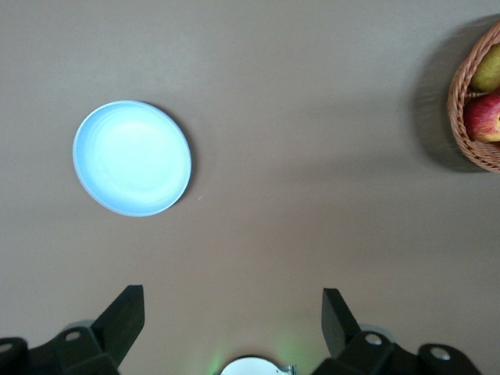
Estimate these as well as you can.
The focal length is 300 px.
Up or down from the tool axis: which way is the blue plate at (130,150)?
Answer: up
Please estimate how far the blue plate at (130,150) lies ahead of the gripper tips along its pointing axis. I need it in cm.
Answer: ~37.3 centimeters
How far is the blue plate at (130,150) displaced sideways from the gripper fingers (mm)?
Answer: 203 millimeters left
